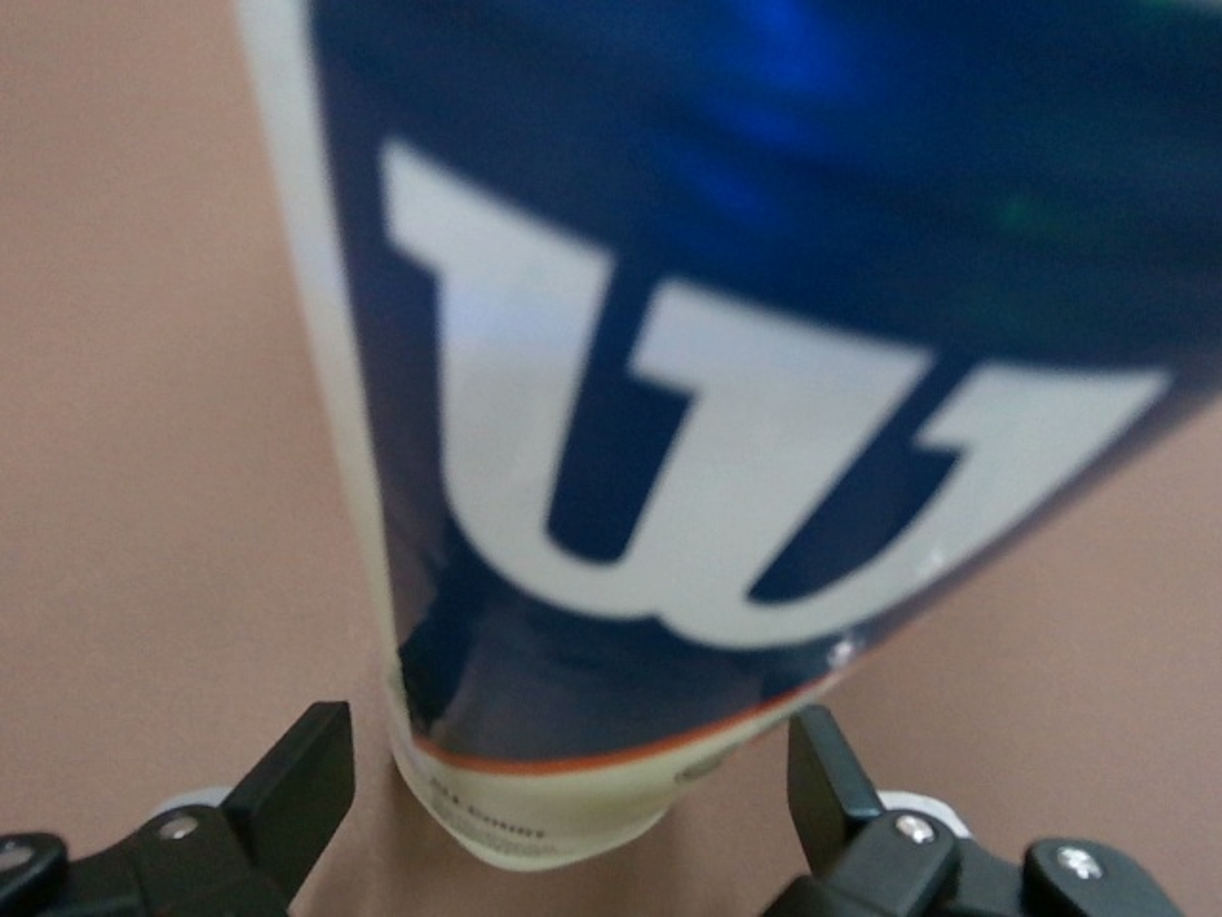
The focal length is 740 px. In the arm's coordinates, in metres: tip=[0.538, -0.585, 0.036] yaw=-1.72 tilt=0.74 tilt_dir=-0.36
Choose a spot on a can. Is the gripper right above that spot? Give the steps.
Can: pixel (728, 314)
Where the gripper would land: (570, 746)
Error right in the image ~ 0.009 m
Error up in the image ~ 0.033 m
Image right, in the arm's axes = (cos(yaw), sin(yaw)) = (cos(-1.72), sin(-1.72)) = (-0.149, -0.989)
Image up, in the arm's axes = (-sin(yaw), cos(yaw)) = (0.989, -0.149)
Move = error right * image right + error up * image up = 0.009 * (-0.149, -0.989) + 0.033 * (0.989, -0.149) = (0.031, -0.014) m
New position = tip + move = (0.538, -0.585) + (0.031, -0.014) = (0.569, -0.599) m
Distance to move = sqrt(0.031**2 + (-0.014)**2) = 0.034 m
Lined up (within 0.02 m)? 0.034 >= 0.02, so no
